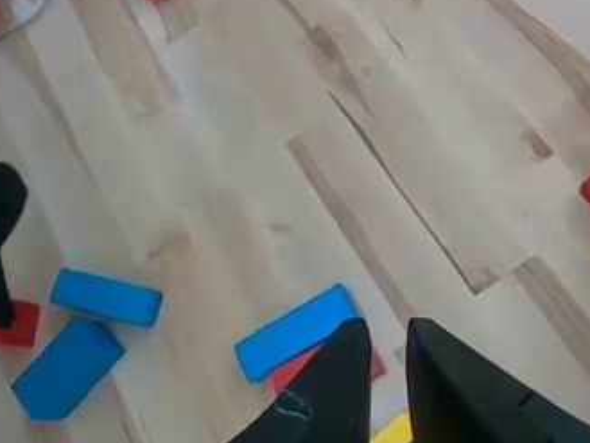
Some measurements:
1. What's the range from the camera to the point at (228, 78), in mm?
429 millimetres.
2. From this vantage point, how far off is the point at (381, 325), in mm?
340 millimetres.
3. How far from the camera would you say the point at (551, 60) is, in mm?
352 millimetres.
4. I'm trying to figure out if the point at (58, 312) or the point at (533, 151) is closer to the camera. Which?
The point at (533, 151).
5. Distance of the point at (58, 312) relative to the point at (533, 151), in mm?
334 millimetres.
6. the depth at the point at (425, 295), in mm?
337 millimetres.
